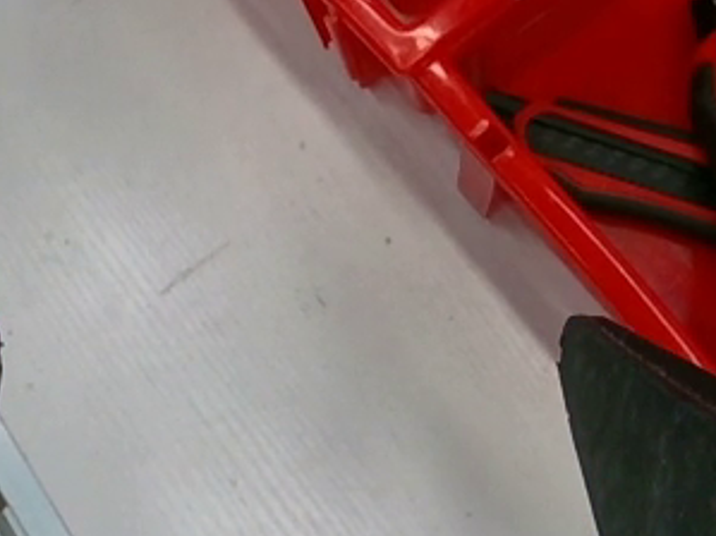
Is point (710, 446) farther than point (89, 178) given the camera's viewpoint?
No

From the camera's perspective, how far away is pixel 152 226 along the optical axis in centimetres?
33.0

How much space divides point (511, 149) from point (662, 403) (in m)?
0.14

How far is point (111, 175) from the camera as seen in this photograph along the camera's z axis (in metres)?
0.33

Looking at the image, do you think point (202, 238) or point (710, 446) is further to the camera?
point (202, 238)

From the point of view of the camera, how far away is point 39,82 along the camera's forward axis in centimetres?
34.0

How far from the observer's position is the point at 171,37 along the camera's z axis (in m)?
0.34

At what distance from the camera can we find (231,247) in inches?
12.85

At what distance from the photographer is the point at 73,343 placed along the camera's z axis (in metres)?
0.33

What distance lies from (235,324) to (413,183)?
7.7 cm

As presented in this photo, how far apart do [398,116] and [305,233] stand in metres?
0.05

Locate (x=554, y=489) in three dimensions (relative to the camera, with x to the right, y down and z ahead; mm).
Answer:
(61, 69, 308)

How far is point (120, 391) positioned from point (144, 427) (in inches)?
0.59

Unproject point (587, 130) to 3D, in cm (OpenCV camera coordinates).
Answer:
(7.2, -4.4, 29.9)

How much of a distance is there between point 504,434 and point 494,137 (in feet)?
0.36

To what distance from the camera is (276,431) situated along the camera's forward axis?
318mm

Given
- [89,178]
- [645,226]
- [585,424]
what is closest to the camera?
[585,424]

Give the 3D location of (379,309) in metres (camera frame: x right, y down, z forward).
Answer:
(0.007, 0.014, 0.319)

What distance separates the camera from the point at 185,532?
31.8 cm

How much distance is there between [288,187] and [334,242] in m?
0.03

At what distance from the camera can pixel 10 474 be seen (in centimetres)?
32.5

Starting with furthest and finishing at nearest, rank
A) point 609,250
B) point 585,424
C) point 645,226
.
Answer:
point 645,226, point 609,250, point 585,424

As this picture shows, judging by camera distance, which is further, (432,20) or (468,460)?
(468,460)
